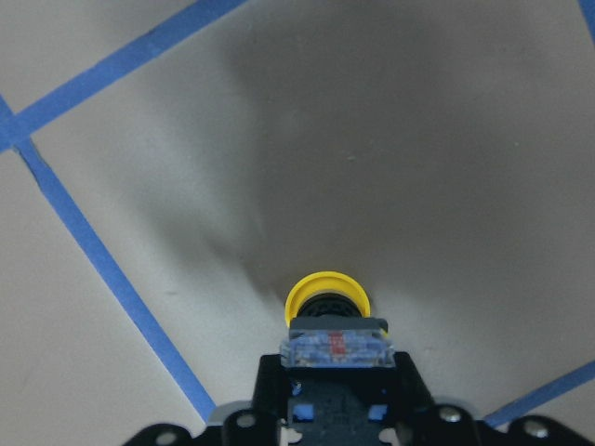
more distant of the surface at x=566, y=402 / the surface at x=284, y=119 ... The surface at x=566, y=402.
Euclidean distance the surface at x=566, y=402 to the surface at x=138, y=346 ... 22.2cm.
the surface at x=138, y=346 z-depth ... 21.1cm.
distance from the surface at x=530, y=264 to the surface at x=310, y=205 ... 11.0cm.
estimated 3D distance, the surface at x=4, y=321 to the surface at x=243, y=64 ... 16.6cm.
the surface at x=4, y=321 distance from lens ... 20.6cm.
